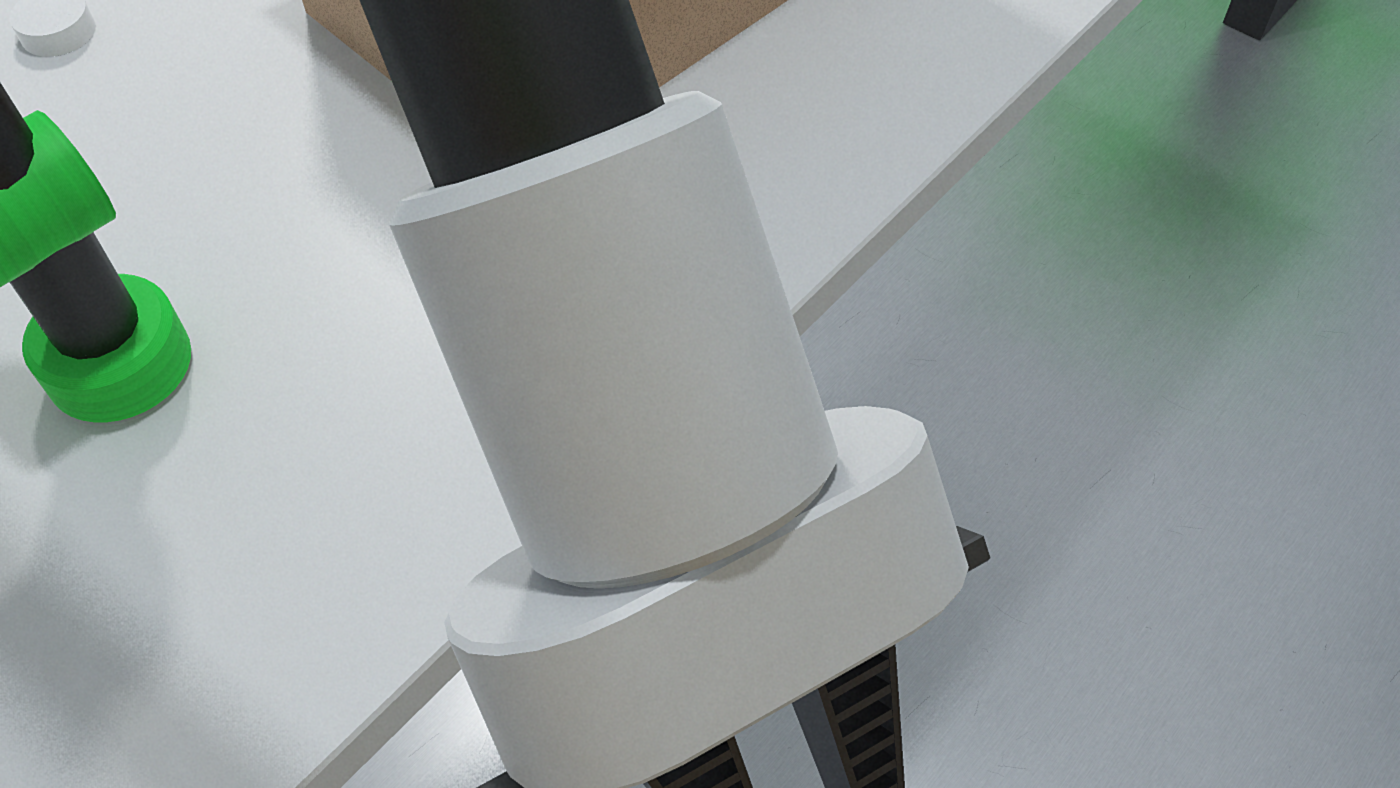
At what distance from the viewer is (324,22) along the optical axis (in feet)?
2.597

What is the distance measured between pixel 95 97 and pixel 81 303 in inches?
9.16

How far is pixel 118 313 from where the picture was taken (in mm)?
608

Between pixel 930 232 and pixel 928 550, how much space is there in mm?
1641

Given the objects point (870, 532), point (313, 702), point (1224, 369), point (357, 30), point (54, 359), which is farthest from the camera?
point (1224, 369)

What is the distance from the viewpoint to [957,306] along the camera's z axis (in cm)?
175.5

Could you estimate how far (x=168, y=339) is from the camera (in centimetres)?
62.7

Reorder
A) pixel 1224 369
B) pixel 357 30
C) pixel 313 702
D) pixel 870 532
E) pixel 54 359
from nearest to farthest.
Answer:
pixel 870 532, pixel 313 702, pixel 54 359, pixel 357 30, pixel 1224 369

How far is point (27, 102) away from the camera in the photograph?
0.763 m

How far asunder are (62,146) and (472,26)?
0.415 meters

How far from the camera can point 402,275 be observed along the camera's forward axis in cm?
68.6

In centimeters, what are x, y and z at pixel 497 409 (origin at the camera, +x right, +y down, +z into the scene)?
(-3.2, 0.2, 21.1)

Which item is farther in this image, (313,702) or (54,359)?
(54,359)

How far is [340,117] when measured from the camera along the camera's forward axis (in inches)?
29.62

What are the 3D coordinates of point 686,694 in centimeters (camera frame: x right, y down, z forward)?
(-0.2, 4.9, 21.5)

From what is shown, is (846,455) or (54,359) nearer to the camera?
(846,455)

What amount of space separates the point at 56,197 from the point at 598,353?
42.6 cm

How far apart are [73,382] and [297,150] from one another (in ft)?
0.637

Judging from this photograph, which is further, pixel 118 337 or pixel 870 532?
pixel 118 337

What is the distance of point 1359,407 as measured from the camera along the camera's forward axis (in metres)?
1.656

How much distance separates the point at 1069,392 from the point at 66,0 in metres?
1.244

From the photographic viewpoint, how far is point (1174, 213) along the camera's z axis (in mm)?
1843

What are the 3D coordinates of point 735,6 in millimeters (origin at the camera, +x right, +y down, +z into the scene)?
(21, -224, 769)
